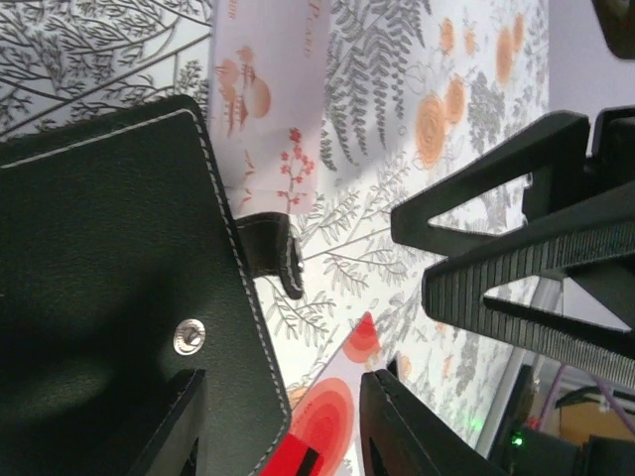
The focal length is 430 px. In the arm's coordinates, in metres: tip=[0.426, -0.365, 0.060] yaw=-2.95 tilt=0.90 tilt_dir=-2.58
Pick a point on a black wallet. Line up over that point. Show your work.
Black wallet: pixel (64, 352)
Where the gripper would land: (204, 357)
Offset right in the image ≈ -0.035 m
Offset up in the image ≈ 0.013 m
Image right, in the arm's axes = (cos(yaw), sin(yaw)) = (cos(-2.95), sin(-2.95)) = (-0.982, -0.190)
Image up, in the arm's axes = (-sin(yaw), cos(yaw)) = (0.190, -0.982)
Move = offset right * image right + offset up * image up = -0.035 * (-0.982, -0.190) + 0.013 * (0.190, -0.982) = (0.037, -0.006) m
New position = tip + move = (0.426, -0.365) + (0.037, -0.006) = (0.463, -0.371) m
Length of the move = sqrt(0.037^2 + (-0.006)^2) = 0.037 m
Lined up to begin with (within 0.02 m)? 0.037 >= 0.02, so no
